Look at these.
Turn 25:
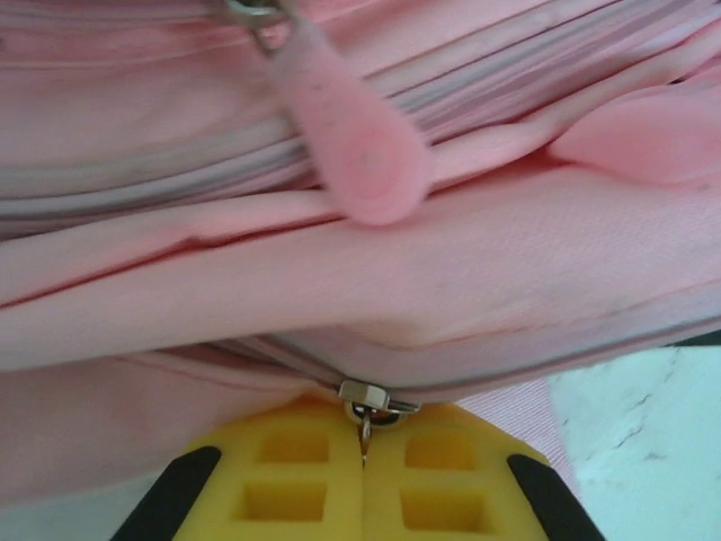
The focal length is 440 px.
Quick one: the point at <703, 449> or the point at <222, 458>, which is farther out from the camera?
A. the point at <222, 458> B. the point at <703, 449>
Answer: B.
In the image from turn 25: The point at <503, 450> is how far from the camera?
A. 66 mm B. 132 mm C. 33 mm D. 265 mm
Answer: A.
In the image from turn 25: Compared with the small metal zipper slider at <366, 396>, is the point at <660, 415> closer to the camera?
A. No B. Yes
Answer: A.
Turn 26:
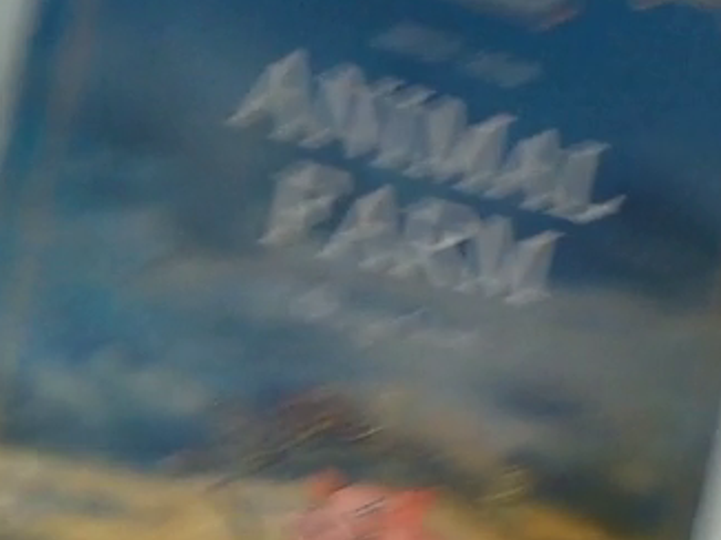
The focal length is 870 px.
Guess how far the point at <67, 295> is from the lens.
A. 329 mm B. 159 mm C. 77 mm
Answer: B.
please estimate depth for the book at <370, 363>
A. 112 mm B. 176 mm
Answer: B.
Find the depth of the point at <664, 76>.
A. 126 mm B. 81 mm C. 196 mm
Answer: C.
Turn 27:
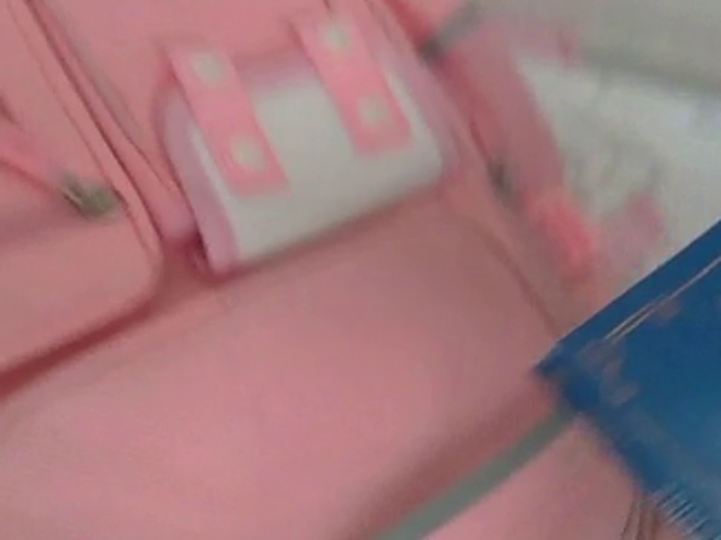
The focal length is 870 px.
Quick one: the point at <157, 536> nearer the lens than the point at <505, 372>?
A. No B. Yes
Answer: B.
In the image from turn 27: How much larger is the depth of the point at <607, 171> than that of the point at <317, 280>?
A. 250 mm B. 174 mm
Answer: A.
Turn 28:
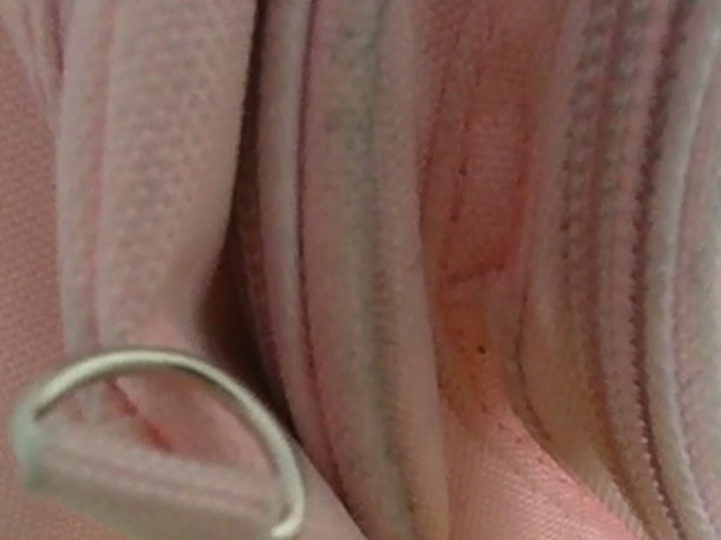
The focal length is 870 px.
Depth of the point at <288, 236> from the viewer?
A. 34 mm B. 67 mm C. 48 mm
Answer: B.
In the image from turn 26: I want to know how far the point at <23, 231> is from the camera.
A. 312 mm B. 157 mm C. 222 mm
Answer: B.
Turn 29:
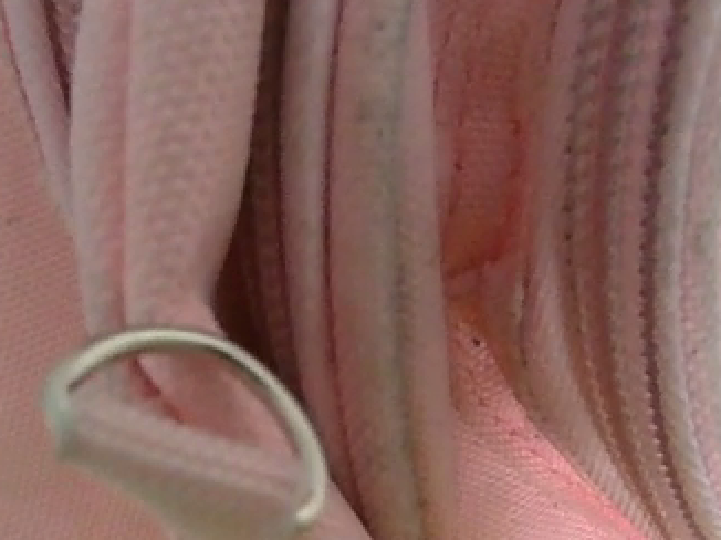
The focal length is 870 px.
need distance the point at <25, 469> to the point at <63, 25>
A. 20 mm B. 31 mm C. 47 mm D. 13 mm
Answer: C.
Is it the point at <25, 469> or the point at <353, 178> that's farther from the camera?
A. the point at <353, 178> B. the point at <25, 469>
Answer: B.
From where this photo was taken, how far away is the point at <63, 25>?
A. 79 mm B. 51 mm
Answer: A.
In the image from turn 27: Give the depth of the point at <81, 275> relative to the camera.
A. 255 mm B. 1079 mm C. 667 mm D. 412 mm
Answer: A.
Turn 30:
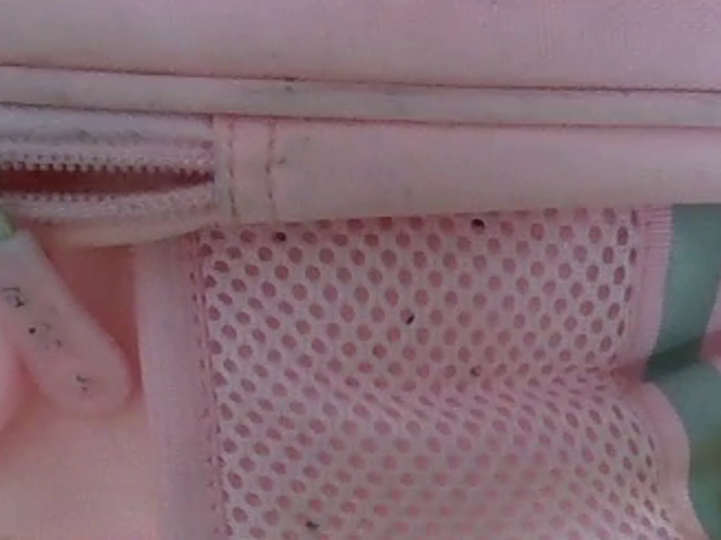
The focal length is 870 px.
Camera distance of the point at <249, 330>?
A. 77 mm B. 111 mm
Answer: B.
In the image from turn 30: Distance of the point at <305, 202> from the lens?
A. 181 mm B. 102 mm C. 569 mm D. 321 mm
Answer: B.
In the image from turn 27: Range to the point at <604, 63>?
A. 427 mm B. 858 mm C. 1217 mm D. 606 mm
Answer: D.
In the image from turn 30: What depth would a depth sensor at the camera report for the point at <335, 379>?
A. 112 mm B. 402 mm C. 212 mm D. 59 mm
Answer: A.
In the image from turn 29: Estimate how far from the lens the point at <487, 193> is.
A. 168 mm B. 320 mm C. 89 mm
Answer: C.
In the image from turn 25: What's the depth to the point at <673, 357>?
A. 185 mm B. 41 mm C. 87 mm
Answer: A.
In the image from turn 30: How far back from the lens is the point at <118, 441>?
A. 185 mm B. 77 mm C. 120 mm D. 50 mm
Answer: C.
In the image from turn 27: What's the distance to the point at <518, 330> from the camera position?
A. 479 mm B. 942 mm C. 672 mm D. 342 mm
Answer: D.
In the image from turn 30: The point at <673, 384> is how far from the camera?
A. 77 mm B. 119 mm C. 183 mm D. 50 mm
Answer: B.
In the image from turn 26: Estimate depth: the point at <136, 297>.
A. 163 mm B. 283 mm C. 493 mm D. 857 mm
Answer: A.
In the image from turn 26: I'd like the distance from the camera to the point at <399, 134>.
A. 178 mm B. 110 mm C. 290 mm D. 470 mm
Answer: A.
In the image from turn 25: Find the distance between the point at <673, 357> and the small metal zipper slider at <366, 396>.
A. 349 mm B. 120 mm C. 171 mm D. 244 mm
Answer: C.
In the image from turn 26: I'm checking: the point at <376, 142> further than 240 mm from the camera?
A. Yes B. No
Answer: B.
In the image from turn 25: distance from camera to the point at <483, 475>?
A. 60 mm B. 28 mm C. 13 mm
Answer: A.
